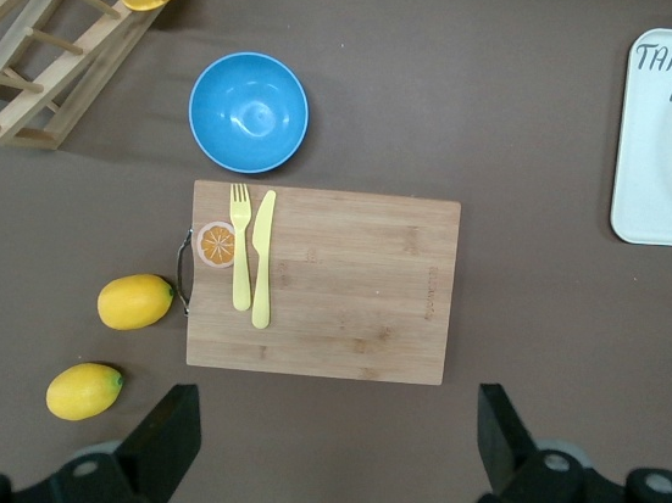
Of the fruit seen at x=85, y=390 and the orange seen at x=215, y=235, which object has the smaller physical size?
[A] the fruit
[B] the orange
B
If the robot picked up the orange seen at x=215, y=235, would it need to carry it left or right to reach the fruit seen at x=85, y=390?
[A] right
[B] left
B
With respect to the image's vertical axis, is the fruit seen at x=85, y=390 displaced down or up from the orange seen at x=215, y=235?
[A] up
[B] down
B
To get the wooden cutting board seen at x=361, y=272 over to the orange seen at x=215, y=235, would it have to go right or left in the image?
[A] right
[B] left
B
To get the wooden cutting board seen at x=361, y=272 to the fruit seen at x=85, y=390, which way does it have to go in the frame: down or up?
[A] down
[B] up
A
